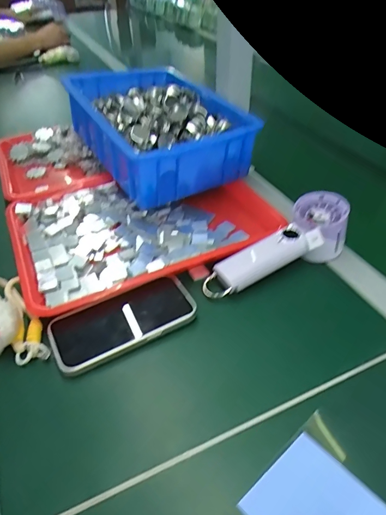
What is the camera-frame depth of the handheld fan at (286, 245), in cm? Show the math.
Edges: (206, 278), (346, 229)
Physical size across the line of sight ≈ 17.5 cm
Size in pixels = √((346 − 206)² + (278 − 229)²) = 148 px
Focal length ≈ 380 px
Distance from the camera = focal length × physical size / size in pixels = 380 × 17.5 / 148 = 44.9 cm
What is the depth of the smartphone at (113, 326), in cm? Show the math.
Edges: (52, 352), (192, 297)
Physical size across the line of sight ≈ 16.0 cm
Size in pixels = √((192 − 52)² + (352 − 297)²) = 150 px
Distance from the camera = focal length × physical size / size in pixels = 380 × 16.0 / 150 = 40.5 cm
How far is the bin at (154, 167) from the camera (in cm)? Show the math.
Edges: (73, 125), (263, 125)
Physical size across the line of sight ≈ 30.4 cm
Size in pixels = 263 − 73 = 190 px
Distance from the camera = focal length × physical size / size in pixels = 380 × 30.4 / 190 = 60.8 cm
